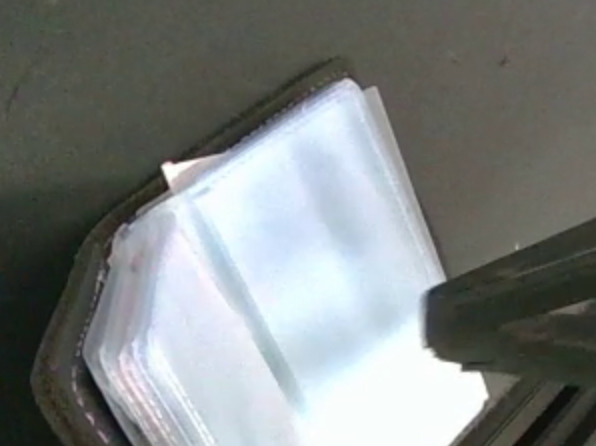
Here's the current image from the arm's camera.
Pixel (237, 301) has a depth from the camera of 16.5 centimeters.
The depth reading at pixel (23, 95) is 14.5 centimeters.
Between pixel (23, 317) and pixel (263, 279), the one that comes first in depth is pixel (23, 317).
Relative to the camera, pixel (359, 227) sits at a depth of 19.3 centimeters.
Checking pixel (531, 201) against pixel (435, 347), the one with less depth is pixel (435, 347).
